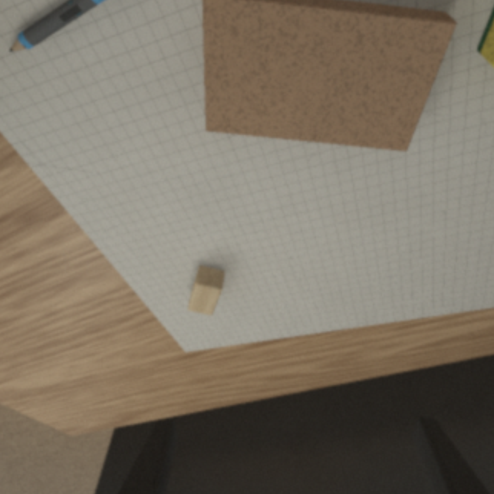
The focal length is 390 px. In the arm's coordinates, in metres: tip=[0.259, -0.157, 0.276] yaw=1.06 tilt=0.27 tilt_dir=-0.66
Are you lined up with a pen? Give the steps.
Pen: pixel (74, 8)
Spot straight below the gripper: (290, 125)
Gap right in the picture ~ -0.125 m
Gap up in the picture ~ 0.058 m
Picture right, in the arm's axes = (cos(yaw), sin(yaw)) = (cos(1.06), sin(1.06)) = (0.489, 0.872)
Picture up, in the arm's axes = (-sin(yaw), cos(yaw)) = (-0.872, 0.489)
Move = gap right * picture right + gap up * picture up = -0.125 * (0.489, 0.872) + 0.058 * (-0.872, 0.489) = (-0.112, -0.081) m
Goal = tip + move = (0.259, -0.157) + (-0.112, -0.081) = (0.147, -0.238) m
Length of the move = sqrt((-0.112)**2 + (-0.081)**2) = 0.138 m
Lined up (within 0.02 m)? 0.138 >= 0.02, so no
